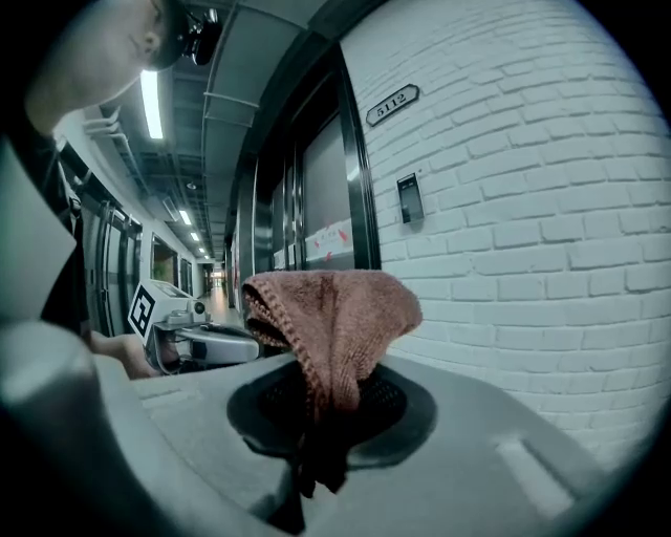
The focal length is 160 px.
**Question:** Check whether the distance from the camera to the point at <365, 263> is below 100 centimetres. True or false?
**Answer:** true

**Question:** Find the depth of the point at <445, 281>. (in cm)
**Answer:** roughly 40.4 centimetres

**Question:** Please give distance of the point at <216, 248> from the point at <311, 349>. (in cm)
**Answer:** roughly 620.4 centimetres

